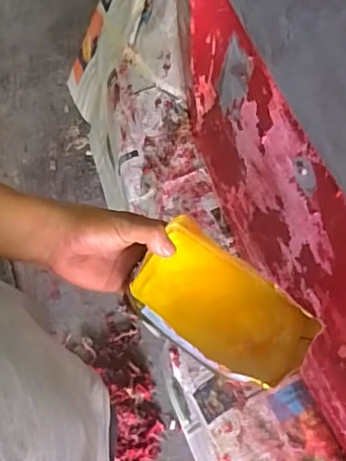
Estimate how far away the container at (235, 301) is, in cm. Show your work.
Endpoints: (147, 253), (295, 372)
Real size ≈ 18.7 cm
Apparent size = √((295 − 147)² + (372 − 253)²) = 190 px
Focal length ≈ 520 px
Depth = focal length × real size ÷ apparent size = 520 × 18.7 ÷ 190 = 51.2 cm
